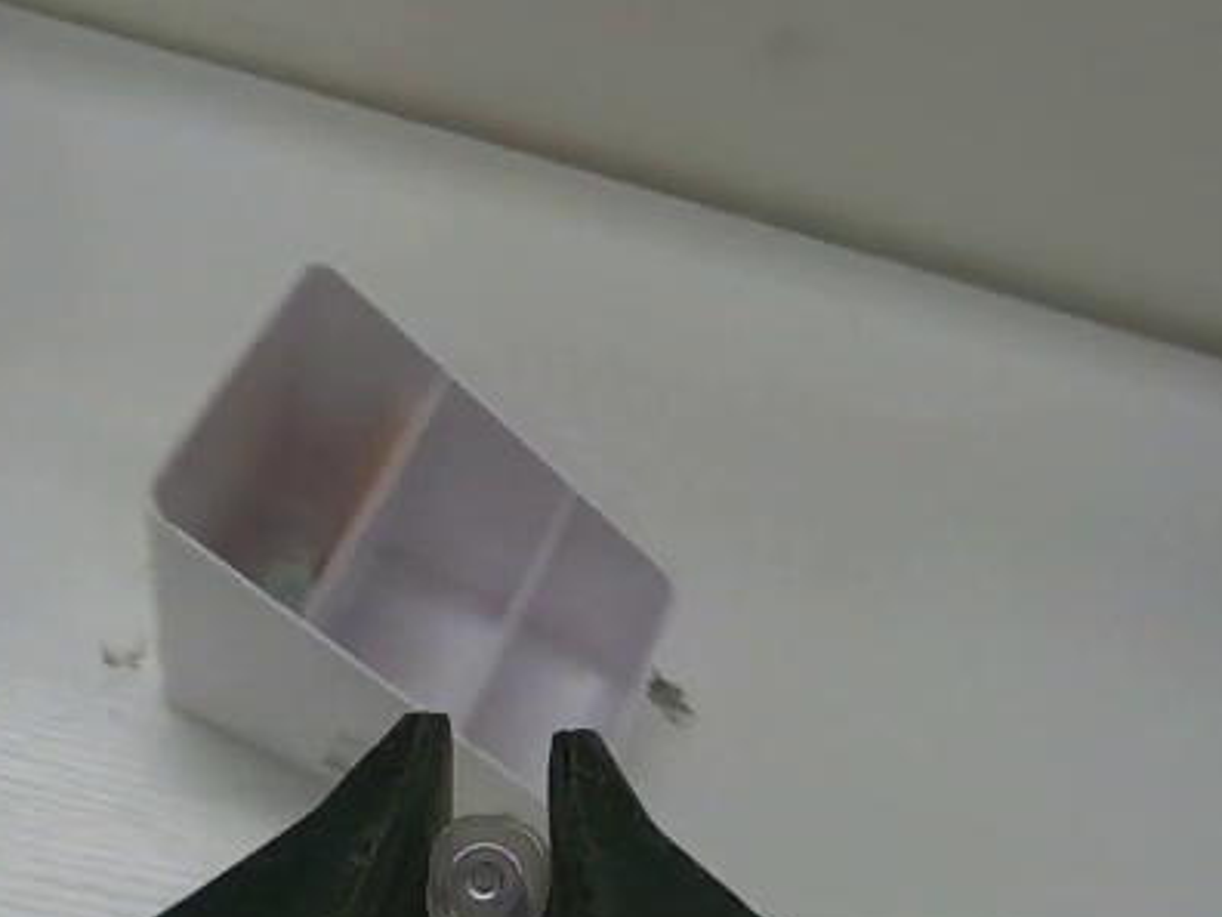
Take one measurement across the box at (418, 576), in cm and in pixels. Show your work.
Actual size: about 13.2 cm
Opposite edges: (262, 751), (533, 450)
Size in pixels = sqrt((533 - 262)^2 + (751 - 450)^2) = 405 px
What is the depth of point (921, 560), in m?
0.524
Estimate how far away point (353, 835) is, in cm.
10.4
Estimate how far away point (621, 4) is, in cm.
48.8
